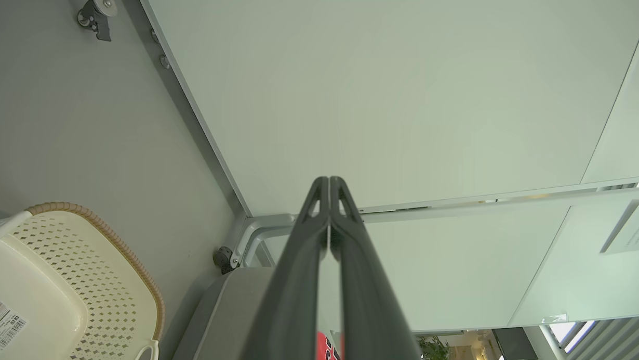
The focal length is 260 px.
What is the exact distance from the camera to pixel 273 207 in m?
0.951

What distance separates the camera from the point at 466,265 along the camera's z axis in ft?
3.534

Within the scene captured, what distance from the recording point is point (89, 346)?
41.2 centimetres

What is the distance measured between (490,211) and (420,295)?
59.0cm

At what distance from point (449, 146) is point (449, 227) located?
0.353 meters

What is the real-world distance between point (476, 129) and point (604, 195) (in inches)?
21.39

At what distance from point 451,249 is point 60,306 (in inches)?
45.15

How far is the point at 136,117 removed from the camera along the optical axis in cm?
59.9

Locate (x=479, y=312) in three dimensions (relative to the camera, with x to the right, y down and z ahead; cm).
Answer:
(84.0, 69.7, 131.9)

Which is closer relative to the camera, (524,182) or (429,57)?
(429,57)

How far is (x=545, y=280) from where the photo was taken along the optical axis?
3.655 ft

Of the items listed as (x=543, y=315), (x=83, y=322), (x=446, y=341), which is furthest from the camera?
(x=446, y=341)

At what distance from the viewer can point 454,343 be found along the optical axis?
4441 mm

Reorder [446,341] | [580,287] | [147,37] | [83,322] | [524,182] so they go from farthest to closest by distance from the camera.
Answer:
[446,341]
[580,287]
[524,182]
[147,37]
[83,322]

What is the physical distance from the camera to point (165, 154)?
0.681 metres

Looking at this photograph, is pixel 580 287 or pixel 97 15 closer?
pixel 97 15

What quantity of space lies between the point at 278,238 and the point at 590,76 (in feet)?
3.575

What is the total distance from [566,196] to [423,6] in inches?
31.02

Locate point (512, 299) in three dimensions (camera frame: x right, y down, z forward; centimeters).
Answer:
(95.2, 59.2, 123.0)

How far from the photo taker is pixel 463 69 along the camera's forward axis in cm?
60.9

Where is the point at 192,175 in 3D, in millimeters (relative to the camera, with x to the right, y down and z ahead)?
(-388, -14, 777)

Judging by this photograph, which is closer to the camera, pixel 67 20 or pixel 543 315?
pixel 67 20

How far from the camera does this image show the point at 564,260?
1024 millimetres
